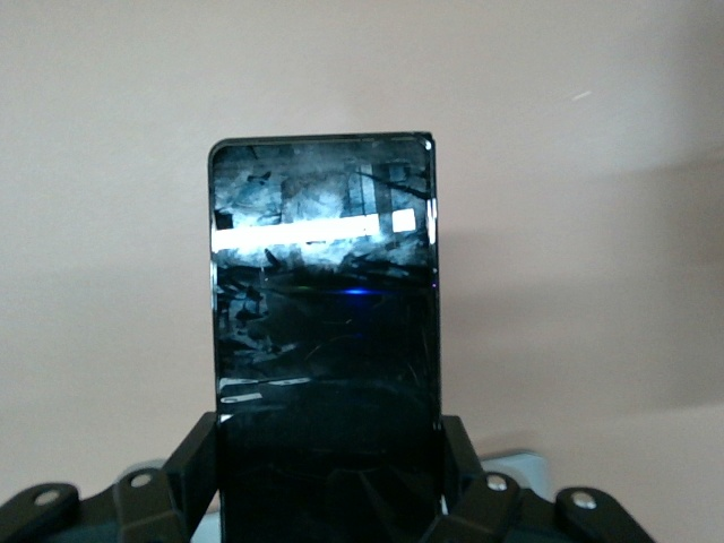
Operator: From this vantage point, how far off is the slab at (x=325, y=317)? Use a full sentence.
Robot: Along the camera's viewing axis, the slab at (x=325, y=317) is 150 mm out.
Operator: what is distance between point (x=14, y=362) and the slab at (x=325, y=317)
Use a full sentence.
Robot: The straight-line distance between point (x=14, y=362) and the slab at (x=325, y=317) is 339 mm.
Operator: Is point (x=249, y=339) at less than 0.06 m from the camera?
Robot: nope
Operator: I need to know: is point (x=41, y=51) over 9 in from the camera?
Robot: yep
